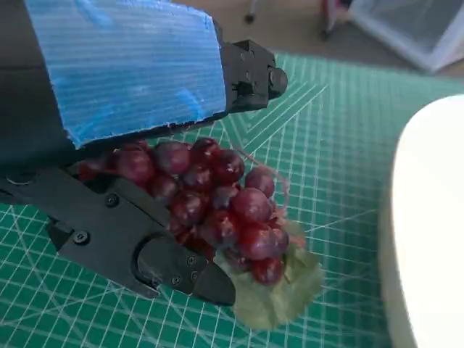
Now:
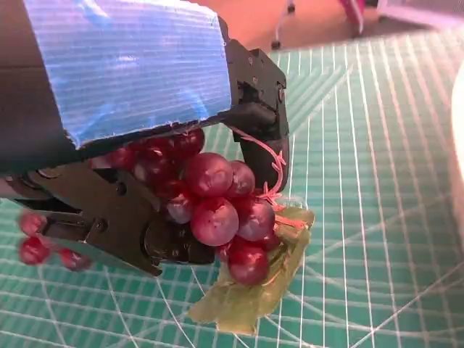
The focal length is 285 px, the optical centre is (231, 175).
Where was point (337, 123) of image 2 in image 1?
[306, 134]
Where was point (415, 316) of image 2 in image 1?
[337, 295]
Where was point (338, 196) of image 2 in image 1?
[298, 198]
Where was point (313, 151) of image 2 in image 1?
[284, 157]
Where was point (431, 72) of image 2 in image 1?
[385, 108]
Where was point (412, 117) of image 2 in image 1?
[364, 143]
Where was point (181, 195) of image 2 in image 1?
moved
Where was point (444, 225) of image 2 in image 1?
[369, 233]
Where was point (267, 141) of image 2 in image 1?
moved
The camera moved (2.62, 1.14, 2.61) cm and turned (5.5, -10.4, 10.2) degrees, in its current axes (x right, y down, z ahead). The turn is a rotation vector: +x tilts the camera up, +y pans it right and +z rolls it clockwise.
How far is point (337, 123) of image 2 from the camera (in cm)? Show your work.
In image 1: (306, 134)
Lens distortion: small
Without the rotation = (306, 134) rotated by (-5.5, 10.4, -10.2) degrees = (357, 142)
Parallax in x = 357 - 337 = 20 px
Pixels from centre = 357 - 231 = 126 px
Depth = (focal length * move right - pixels from centre * move ahead) / parallax = (285 * 2.62 - 126 * 2.61) / 20 = (746.7 - 328.86) / 20 = 417.84 / 20 = 20.9 cm
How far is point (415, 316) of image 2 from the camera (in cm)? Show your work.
In image 1: (337, 295)
Lens distortion: small
Without the rotation = (337, 295) rotated by (-5.5, 10.4, -10.2) degrees = (434, 314)
Parallax in x = 434 - 415 = 19 px
Pixels from centre = 434 - 231 = 203 px
Depth = (focal length * move right - pixels from centre * move ahead) / parallax = (285 * 2.62 - 203 * 2.61) / 19 = (746.7 - 529.83) / 19 = 216.87 / 19 = 11.4 cm
